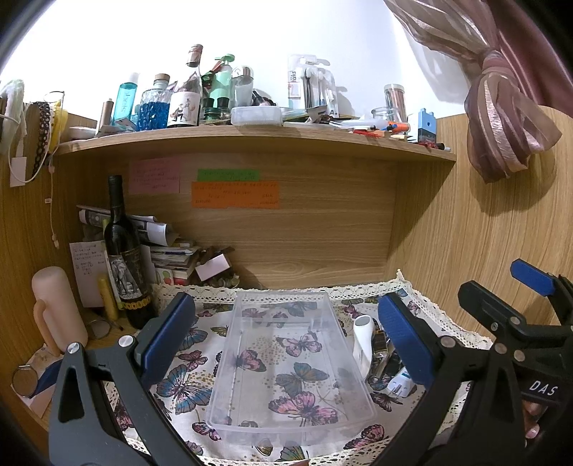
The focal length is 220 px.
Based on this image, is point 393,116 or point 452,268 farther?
point 393,116

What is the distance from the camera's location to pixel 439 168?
0.370 m

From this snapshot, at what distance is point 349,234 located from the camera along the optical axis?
0.562 metres

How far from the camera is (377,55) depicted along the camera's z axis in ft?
1.512

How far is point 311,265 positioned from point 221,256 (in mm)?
236

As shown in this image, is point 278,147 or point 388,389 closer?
point 388,389

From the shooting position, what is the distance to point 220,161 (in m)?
0.471

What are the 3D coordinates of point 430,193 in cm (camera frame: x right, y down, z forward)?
(32.2, -8.4, 40.9)

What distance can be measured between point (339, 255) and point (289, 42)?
0.603m

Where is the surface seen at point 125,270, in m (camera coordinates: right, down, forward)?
(-0.280, 0.068, 0.305)

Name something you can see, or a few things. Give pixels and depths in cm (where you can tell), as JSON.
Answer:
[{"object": "butterfly-print cloth", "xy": [186, 387], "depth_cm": 22.5}, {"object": "dark wine bottle", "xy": [124, 258], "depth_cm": 30.2}, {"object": "small white plug adapter", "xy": [399, 384], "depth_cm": 21.8}, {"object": "tabletop", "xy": [439, 322], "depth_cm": 35.2}, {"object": "clear plastic bin", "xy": [290, 362]}, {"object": "pale pink cylinder", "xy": [59, 308]}]

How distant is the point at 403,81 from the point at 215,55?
54.7 centimetres

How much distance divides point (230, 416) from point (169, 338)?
22.4cm

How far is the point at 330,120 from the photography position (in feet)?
0.994

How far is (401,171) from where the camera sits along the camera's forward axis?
512mm

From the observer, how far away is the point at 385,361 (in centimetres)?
28.0

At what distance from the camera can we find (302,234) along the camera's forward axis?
0.545 m

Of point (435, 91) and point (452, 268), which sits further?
point (435, 91)
